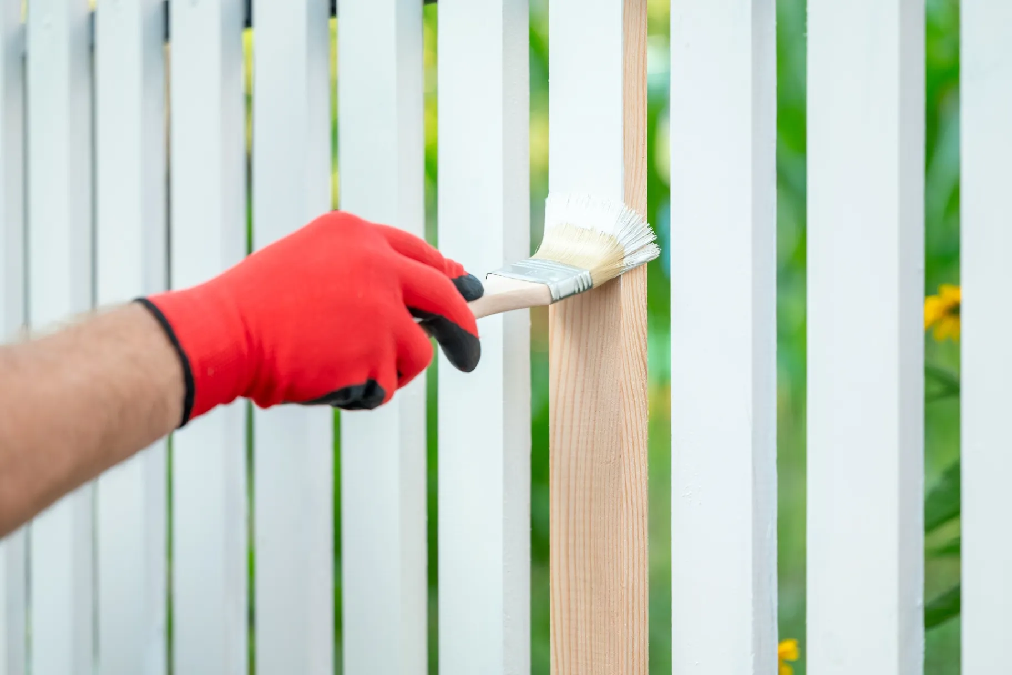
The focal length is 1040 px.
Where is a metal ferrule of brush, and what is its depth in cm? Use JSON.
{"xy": [550, 276], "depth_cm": 55.0}
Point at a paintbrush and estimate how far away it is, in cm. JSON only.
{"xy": [572, 254], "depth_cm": 57.6}
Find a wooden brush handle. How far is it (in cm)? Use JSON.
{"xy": [509, 296], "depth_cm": 54.2}
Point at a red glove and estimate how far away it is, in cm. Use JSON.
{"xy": [321, 318], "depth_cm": 48.6}
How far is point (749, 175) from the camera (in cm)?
53.8
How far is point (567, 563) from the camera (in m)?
0.61
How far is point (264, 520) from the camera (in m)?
0.74
